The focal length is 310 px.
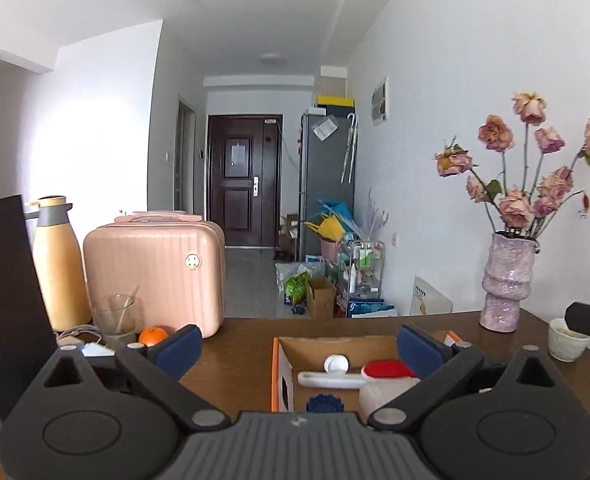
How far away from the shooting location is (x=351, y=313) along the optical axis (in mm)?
2065

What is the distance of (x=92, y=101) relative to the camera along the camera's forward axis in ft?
7.695

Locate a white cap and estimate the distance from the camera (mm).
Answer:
[336, 364], 500 mm

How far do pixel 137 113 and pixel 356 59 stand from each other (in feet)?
7.587

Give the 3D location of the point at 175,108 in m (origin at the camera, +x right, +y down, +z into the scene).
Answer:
(-1.362, -1.511, 3.139)

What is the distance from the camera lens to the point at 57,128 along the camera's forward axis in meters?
2.349

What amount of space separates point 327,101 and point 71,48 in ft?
9.783

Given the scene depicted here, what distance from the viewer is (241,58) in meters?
3.520

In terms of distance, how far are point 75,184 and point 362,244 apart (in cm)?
272.4

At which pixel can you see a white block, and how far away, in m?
[385,394], 0.388 m

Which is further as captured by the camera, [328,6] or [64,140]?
[64,140]

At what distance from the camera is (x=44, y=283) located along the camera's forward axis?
521mm

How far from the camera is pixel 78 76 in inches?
89.67

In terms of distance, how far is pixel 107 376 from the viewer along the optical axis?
7.8 centimetres

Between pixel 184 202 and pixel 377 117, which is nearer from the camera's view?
pixel 377 117

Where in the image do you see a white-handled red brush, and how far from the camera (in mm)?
(387,369), 469 mm

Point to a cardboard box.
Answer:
(335, 341)

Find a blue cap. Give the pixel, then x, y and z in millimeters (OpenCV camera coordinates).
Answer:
(323, 404), at (40, 234, 398)

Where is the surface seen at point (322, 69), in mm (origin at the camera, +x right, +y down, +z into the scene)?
(332, -2150, 3496)

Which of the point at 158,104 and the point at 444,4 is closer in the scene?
the point at 444,4

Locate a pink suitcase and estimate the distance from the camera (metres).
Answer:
[156,277], 0.561 metres

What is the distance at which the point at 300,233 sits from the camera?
328.4cm

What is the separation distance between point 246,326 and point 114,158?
2.564 m
